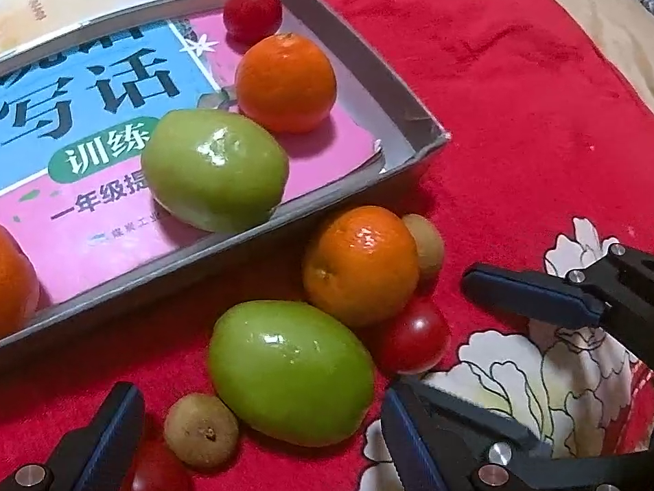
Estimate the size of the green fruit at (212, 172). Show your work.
Real size ≈ 3.9 cm
Endpoints: (187, 223), (242, 115)
Size in pixels = √((242 - 187)² + (223 - 115)²) = 121 px
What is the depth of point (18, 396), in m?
0.120
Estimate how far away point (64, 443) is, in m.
0.084
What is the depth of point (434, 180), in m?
0.178
